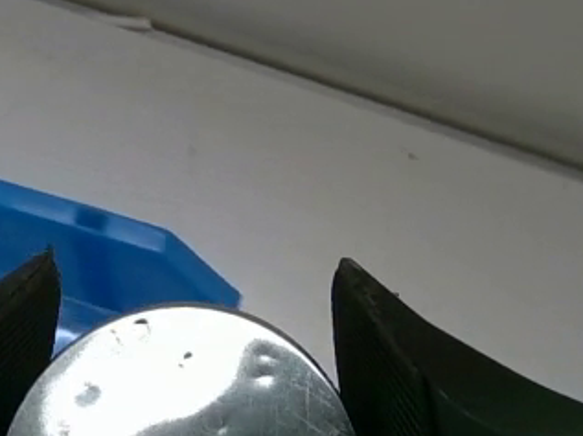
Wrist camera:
Q1. Which has more distance from the camera: the surface at column 560, row 168 or the surface at column 308, row 311? Return JSON.
A1. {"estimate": "surface at column 560, row 168"}

Q2. From where this photo was taken, how far away is the surface at column 357, row 46? (in centimetres) Round it. Return JSON.
A2. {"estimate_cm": 44}

Q3. Find the distance between the surface at column 11, row 80 and the camera. (in centimetres) Round it. Return JSON.
A3. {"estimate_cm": 42}

Q4. Need depth of the surface at column 563, row 365 from the camera. (in centimetres) Round it. Return JSON.
A4. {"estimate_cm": 41}

Q5. Looking at this photo, what's the depth of the surface at column 309, row 140? (in centimetres) Round it. Return JSON.
A5. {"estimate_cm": 44}

Q6. Could you estimate how far the surface at column 273, row 230 is from the camera? (in centimetres) Round it. Return JSON.
A6. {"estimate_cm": 41}

Q7. Estimate, in the real 3D scene, the distance from the surface at column 563, row 365 to the surface at column 560, row 168. (in centimetres) Round it. Return JSON.
A7. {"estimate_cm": 13}

